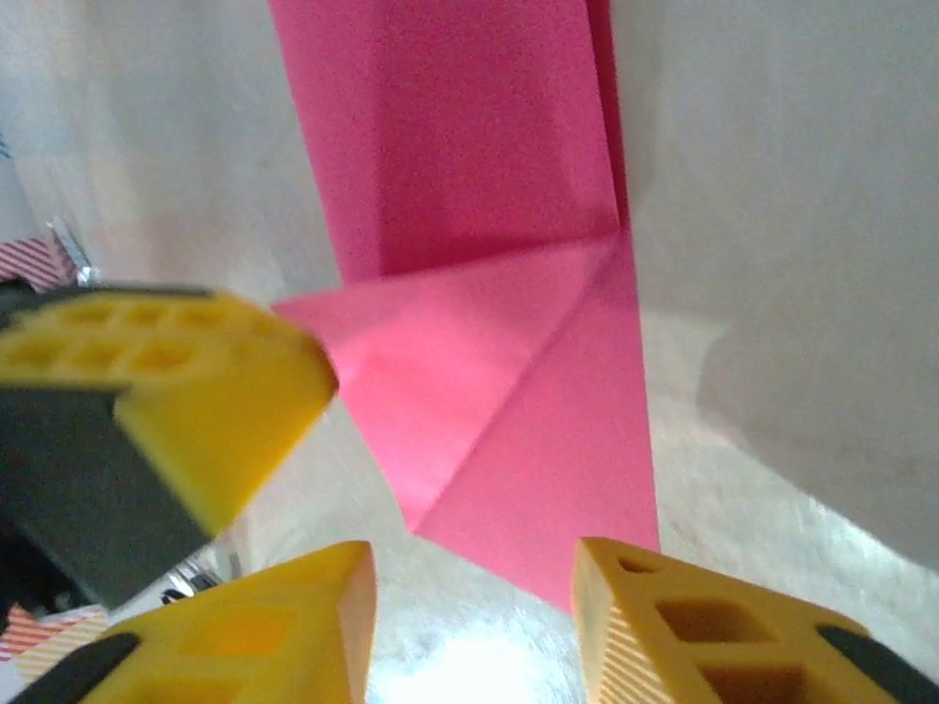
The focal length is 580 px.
Question: The sheet at x=484, y=294, left or right of the fingertips, and how much?
Answer: 0.3 centimeters right

Question: From the camera's perspective on the wrist, up or down to point at the sheet at x=484, y=294?
Options: down | up
Answer: up

Question: Compute the distance along the gripper's forward axis from the finger tips to the sheet at x=484, y=294.
Options: 12.8 centimeters | 1.3 centimeters | 2.7 centimeters | 5.9 centimeters
Answer: 5.9 centimeters

